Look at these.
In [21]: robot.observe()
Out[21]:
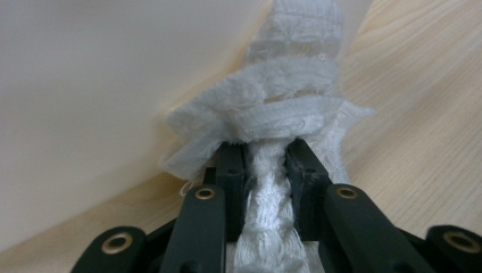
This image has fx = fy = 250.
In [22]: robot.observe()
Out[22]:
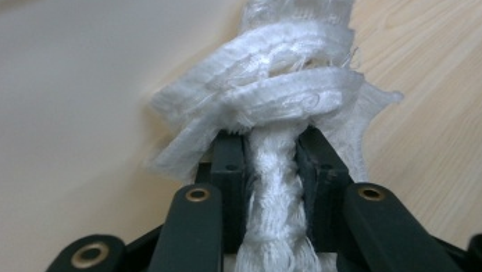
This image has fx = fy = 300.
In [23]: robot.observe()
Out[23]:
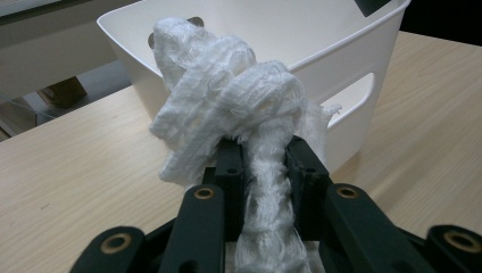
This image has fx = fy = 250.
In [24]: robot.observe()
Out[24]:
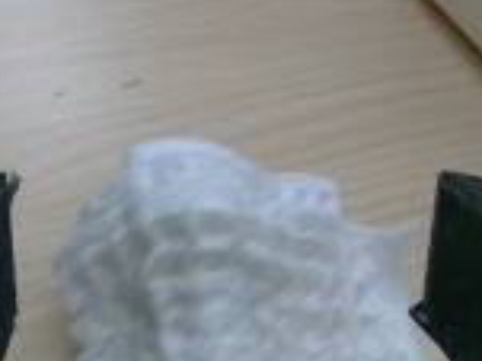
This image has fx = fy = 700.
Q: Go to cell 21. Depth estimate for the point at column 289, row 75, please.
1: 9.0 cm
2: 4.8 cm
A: 1: 9.0 cm
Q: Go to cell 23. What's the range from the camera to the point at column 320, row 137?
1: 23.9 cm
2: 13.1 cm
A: 2: 13.1 cm
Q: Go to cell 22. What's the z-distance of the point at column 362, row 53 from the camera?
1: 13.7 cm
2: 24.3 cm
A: 2: 24.3 cm
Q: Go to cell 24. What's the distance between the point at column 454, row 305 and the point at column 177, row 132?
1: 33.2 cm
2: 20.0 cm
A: 2: 20.0 cm
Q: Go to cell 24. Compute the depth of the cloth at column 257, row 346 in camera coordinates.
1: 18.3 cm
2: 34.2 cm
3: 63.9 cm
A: 1: 18.3 cm
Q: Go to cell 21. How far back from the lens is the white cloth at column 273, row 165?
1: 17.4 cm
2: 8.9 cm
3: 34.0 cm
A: 2: 8.9 cm
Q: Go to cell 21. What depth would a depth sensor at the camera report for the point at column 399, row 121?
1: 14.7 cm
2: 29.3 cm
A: 1: 14.7 cm
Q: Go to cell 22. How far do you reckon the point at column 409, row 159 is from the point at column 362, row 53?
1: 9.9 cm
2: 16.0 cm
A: 1: 9.9 cm
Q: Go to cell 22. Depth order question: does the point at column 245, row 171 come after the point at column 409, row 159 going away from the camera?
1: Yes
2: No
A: 2: No
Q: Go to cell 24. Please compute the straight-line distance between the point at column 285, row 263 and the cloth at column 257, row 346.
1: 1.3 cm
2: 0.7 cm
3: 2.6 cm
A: 3: 2.6 cm
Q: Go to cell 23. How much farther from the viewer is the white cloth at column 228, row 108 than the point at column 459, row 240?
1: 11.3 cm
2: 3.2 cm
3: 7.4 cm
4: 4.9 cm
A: 2: 3.2 cm
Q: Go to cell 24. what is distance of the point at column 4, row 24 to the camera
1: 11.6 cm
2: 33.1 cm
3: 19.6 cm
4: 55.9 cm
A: 2: 33.1 cm
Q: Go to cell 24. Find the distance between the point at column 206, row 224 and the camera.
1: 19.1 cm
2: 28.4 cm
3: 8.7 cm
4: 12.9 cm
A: 1: 19.1 cm
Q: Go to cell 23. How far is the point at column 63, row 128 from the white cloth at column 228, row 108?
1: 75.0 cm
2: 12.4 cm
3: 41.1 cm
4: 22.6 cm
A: 3: 41.1 cm
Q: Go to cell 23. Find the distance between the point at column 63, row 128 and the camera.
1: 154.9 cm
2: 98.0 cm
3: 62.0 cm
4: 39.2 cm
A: 4: 39.2 cm
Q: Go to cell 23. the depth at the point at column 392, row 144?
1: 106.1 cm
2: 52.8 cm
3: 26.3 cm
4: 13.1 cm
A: 3: 26.3 cm
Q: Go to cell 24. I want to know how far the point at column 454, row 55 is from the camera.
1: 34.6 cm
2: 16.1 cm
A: 1: 34.6 cm
